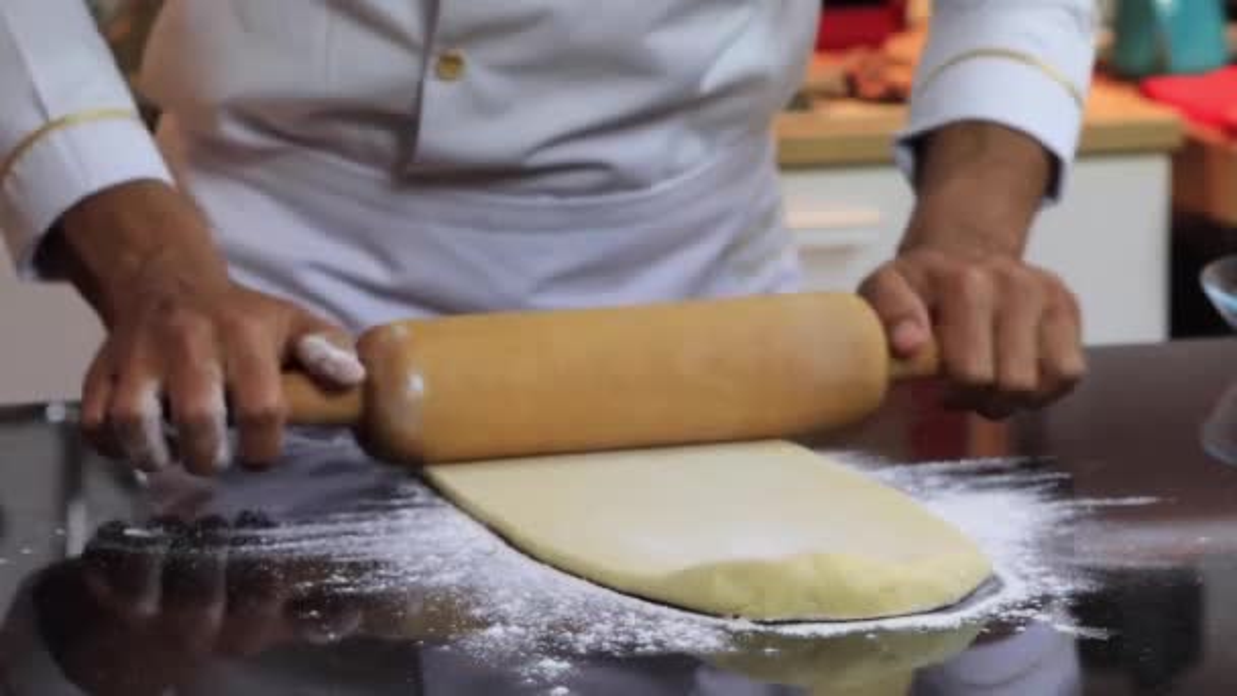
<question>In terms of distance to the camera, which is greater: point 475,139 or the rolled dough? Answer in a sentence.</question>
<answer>I think point 475,139.</answer>
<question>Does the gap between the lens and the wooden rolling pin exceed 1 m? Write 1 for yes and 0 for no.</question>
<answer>1</answer>
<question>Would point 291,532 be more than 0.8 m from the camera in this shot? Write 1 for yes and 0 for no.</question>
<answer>1</answer>
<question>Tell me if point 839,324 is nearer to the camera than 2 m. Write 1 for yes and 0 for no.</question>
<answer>1</answer>
